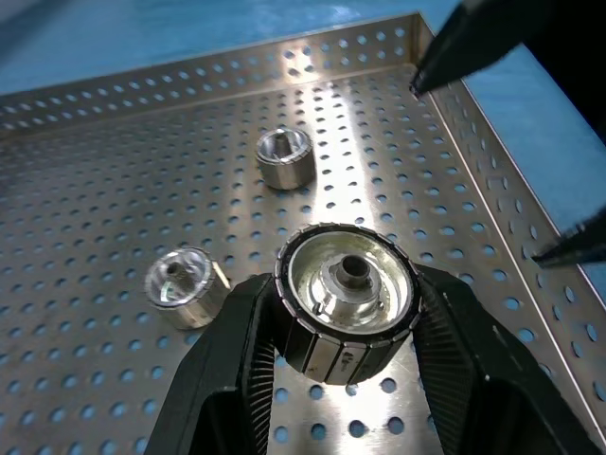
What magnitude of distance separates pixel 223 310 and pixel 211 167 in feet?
0.761

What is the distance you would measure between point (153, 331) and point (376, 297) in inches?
6.61

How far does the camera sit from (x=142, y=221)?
27.0cm

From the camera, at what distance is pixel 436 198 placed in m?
0.234

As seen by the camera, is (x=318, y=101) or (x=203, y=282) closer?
(x=203, y=282)

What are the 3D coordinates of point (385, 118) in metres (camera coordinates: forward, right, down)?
(0.289, 0.065, -0.088)

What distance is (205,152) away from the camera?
311mm

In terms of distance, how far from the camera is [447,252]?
8.28 inches

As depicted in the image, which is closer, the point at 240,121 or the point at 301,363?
the point at 301,363

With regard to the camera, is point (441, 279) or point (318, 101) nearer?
point (441, 279)

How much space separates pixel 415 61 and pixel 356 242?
28.2 cm

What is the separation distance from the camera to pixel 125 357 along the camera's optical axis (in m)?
0.205

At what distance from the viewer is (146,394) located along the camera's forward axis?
0.190 metres

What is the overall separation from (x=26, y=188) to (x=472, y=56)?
357 mm

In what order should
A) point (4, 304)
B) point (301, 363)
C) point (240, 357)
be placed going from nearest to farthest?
point (240, 357), point (301, 363), point (4, 304)

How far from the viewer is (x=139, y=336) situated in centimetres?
21.2

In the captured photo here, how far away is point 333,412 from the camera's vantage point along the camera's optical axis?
0.168 metres

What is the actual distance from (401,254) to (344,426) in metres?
0.105

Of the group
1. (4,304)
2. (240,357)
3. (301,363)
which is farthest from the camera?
(4,304)

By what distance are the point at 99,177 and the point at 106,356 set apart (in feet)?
0.548

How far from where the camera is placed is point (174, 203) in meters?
0.276

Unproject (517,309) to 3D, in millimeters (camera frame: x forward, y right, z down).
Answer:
(184, 106, 39)

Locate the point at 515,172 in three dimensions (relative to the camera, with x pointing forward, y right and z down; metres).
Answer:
(0.189, 0.109, -0.030)
